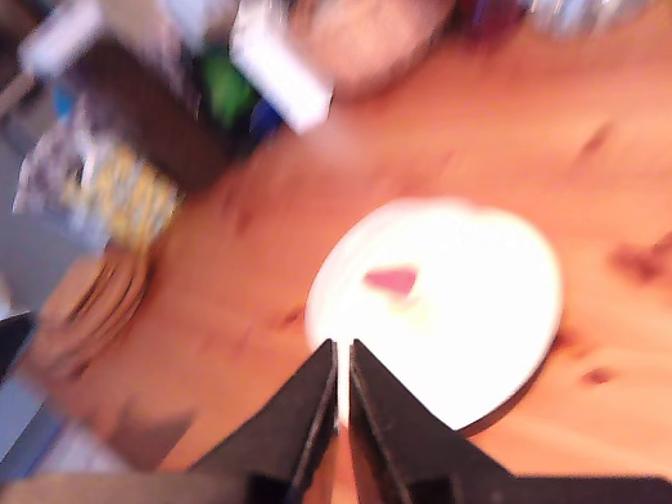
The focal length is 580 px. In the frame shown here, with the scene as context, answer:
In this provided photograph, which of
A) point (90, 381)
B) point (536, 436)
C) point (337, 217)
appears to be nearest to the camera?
point (536, 436)

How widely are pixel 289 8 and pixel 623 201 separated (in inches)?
21.40

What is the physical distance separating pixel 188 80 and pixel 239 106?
82 mm

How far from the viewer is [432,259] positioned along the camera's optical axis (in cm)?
51.1

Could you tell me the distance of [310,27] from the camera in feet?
2.40

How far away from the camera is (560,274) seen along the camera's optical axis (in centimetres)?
43.9

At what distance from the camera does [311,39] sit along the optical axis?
737 millimetres

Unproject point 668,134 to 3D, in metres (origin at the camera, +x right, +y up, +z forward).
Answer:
(0.261, 0.093, 0.460)

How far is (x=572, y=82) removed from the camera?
0.56 m

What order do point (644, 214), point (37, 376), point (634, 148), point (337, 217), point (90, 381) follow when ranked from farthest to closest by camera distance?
point (37, 376)
point (90, 381)
point (337, 217)
point (634, 148)
point (644, 214)

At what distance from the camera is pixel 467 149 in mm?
592

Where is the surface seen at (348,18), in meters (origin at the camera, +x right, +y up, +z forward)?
(0.016, 0.283, 0.701)

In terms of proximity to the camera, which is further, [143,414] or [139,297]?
[139,297]

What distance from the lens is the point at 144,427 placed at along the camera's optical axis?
61.9cm

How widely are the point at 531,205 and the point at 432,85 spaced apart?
271 mm

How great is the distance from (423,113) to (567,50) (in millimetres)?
165

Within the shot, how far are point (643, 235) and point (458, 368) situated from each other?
0.530 feet

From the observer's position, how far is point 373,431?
3.65 inches

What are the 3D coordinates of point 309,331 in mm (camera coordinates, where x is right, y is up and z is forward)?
(-26, -75, 558)

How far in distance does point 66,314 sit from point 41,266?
1465 mm

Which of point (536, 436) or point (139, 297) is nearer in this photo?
point (536, 436)

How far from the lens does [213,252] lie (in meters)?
0.76

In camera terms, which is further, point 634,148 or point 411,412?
point 634,148
